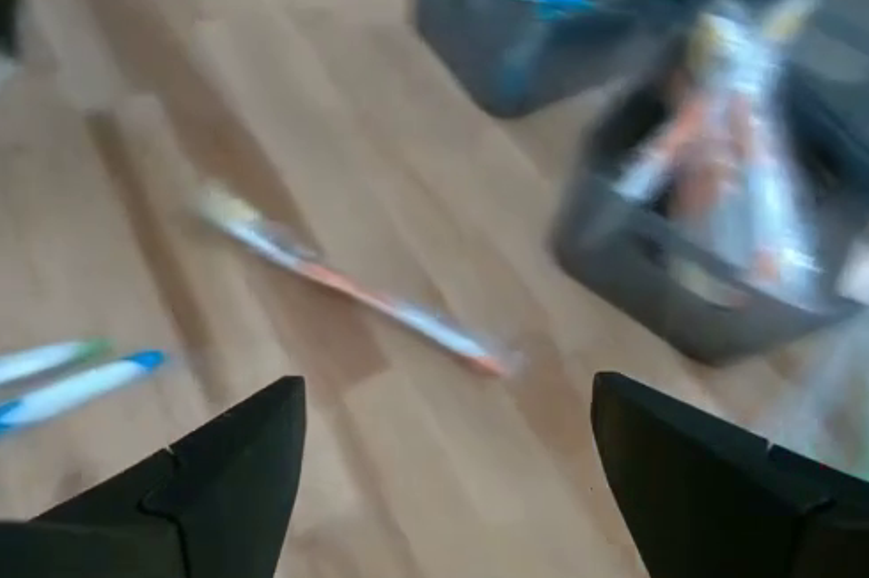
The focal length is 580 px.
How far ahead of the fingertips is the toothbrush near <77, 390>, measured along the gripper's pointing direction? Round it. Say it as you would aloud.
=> Fifteen centimetres.
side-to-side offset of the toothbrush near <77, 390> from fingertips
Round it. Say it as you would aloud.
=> Seventeen centimetres left.
